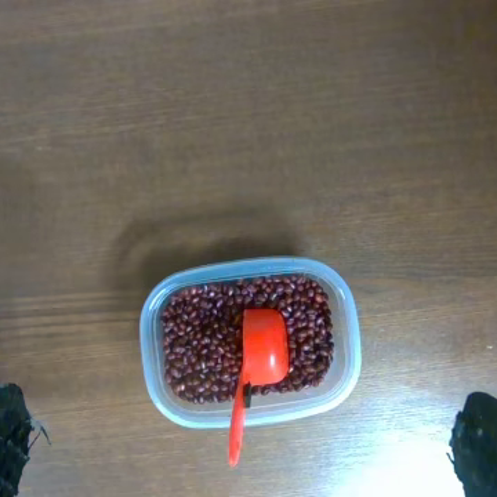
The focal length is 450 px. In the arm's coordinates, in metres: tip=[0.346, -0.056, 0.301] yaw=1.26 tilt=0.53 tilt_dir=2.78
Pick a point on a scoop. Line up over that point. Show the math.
Scoop: at (265, 333)
Where the gripper would land: (238, 325)
Gap right in the image ~ 0.020 m
Gap up in the image ~ -0.004 m
Image right, in the arm's axes = (cos(yaw), sin(yaw)) = (cos(1.26), sin(1.26)) = (0.306, 0.952)
Image up, in the arm's axes = (-sin(yaw), cos(yaw)) = (-0.952, 0.306)
Move = gap right * image right + gap up * image up = 0.020 * (0.306, 0.952) + (-0.004) * (-0.952, 0.306) = (0.010, 0.018) m
Goal = tip + move = (0.346, -0.056) + (0.010, 0.018) = (0.356, -0.038) m
Distance to move = sqrt(0.010**2 + 0.018**2) = 0.021 m
Lined up before the move (within 0.02 m)? 0.021 >= 0.02, so no
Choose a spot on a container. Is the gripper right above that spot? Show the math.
Container: at (276, 407)
Where the gripper would land: (238, 325)
Gap right in the image ~ 0.028 m
Gap up in the image ~ -0.059 m
Image right, in the arm's axes = (cos(yaw), sin(yaw)) = (cos(1.26), sin(1.26)) = (0.306, 0.952)
Image up, in the arm's axes = (-sin(yaw), cos(yaw)) = (-0.952, 0.306)
Move = gap right * image right + gap up * image up = 0.028 * (0.306, 0.952) + (-0.059) * (-0.952, 0.306) = (0.065, 0.009) m
Goal = tip + move = (0.346, -0.056) + (0.065, 0.009) = (0.411, -0.047) m
Distance to move = sqrt(0.065**2 + 0.009**2) = 0.066 m
Lined up (within 0.02 m)? 0.066 >= 0.02, so no
